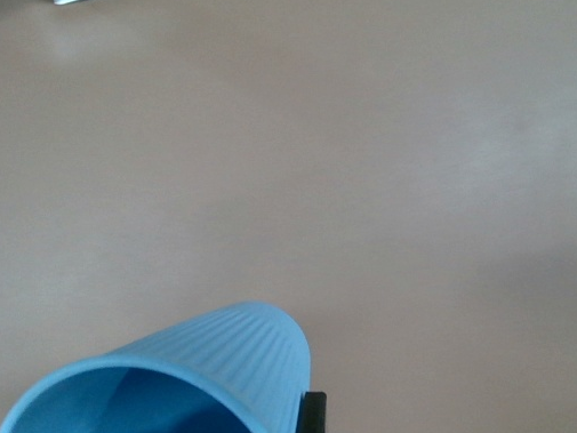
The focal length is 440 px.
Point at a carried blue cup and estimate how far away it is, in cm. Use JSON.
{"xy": [214, 384], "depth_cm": 10.9}
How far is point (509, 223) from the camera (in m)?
0.493
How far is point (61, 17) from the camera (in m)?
0.526
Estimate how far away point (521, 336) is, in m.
0.498
